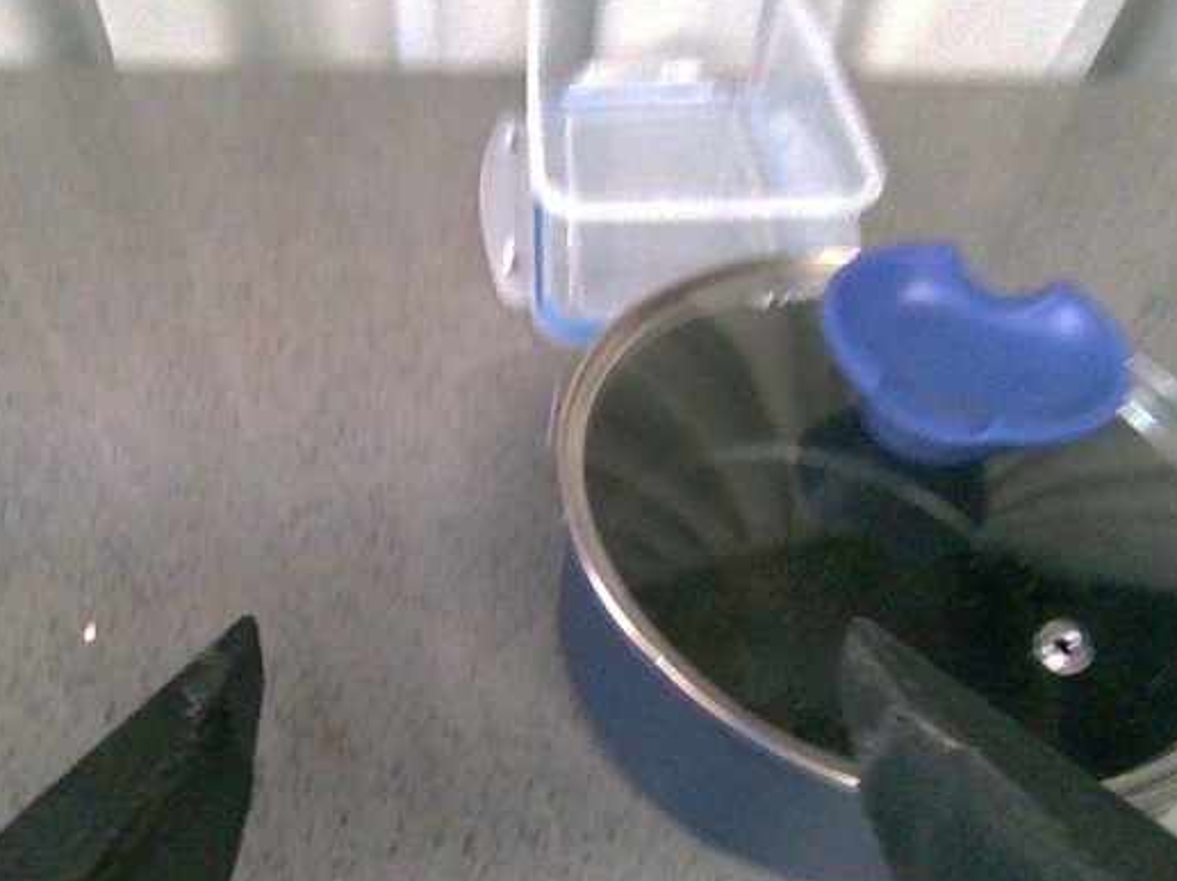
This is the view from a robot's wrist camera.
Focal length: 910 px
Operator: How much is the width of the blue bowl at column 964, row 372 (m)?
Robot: 0.061 m
